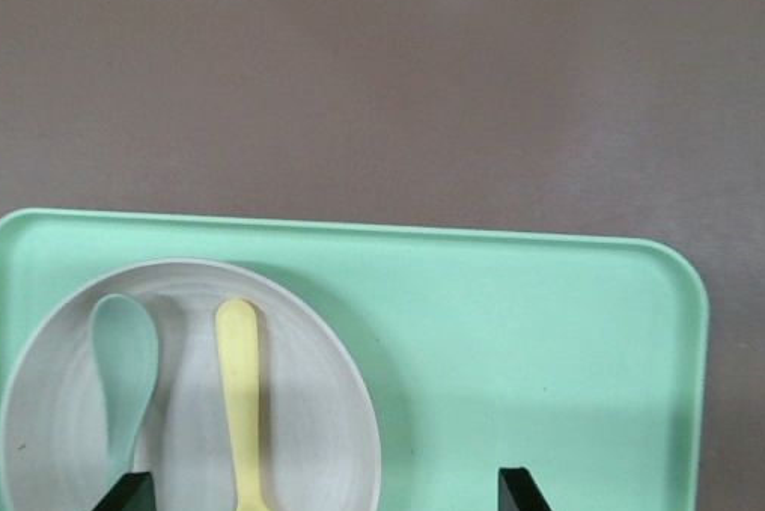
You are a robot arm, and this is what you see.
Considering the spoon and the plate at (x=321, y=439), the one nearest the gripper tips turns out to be the plate.
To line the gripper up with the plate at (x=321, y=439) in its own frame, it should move 1.1 centimetres left and 4.4 centimetres down.
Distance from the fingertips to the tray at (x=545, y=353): 16.3 centimetres.
